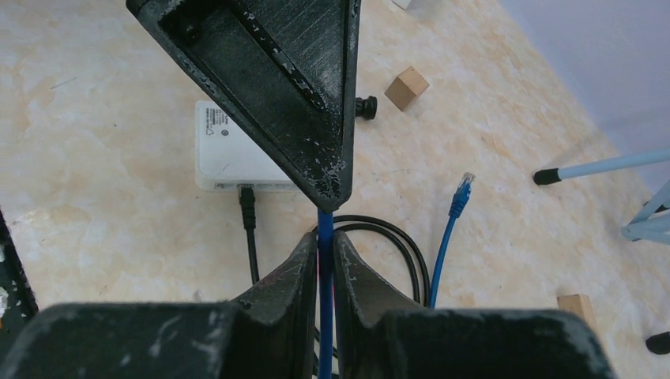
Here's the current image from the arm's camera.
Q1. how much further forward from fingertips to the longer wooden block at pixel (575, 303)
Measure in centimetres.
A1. 5.2 cm

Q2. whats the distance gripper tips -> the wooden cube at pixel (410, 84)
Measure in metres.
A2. 0.262 m

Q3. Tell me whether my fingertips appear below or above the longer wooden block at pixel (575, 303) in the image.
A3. above

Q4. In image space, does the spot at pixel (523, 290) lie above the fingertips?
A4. no

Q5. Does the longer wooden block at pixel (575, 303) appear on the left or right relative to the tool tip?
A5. right

